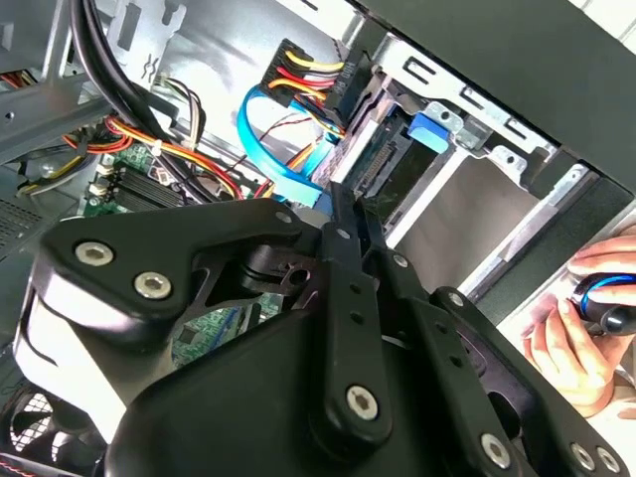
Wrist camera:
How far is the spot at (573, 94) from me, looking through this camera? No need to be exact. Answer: 14 centimeters
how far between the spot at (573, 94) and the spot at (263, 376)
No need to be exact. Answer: 14 centimeters
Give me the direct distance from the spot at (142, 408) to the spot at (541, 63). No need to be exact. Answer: 15 centimeters
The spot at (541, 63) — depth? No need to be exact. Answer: 13 centimeters
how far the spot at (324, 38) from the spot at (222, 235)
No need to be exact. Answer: 24 centimeters
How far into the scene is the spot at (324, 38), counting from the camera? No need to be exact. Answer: 29 centimeters
